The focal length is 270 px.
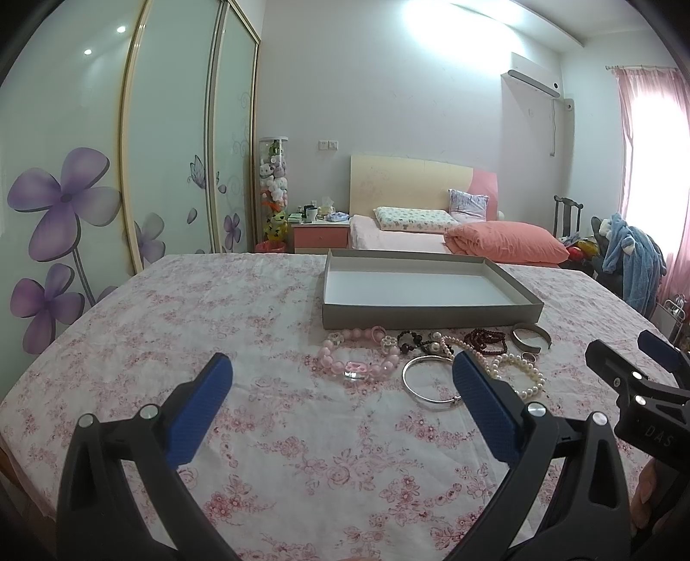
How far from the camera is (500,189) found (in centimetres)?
228.1

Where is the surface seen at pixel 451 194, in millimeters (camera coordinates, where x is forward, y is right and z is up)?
(2174, 970, 789)

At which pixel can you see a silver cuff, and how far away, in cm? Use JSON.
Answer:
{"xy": [531, 339], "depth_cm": 29.1}

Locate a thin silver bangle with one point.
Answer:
(425, 398)

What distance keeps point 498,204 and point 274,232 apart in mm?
2246

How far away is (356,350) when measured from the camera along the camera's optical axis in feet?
0.924

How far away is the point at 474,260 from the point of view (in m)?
0.495

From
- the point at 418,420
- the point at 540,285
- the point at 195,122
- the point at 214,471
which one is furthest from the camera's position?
the point at 195,122

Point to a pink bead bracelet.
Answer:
(350, 365)

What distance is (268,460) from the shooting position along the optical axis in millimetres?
156

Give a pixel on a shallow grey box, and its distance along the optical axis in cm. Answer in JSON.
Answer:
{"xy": [427, 314], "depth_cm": 30.6}

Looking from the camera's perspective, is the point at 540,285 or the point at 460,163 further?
the point at 460,163

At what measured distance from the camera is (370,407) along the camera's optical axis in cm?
20.9

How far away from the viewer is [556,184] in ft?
7.322

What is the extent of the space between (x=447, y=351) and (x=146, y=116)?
4.145ft

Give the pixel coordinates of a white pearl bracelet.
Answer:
[524,376]

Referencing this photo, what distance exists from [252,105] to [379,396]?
97.62 inches

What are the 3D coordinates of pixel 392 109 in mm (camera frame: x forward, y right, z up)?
(1985, 434, 1541)

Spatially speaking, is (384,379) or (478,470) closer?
(478,470)

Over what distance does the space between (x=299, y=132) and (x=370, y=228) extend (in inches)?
43.02

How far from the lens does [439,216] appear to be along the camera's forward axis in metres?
2.048

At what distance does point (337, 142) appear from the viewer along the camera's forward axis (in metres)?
2.104
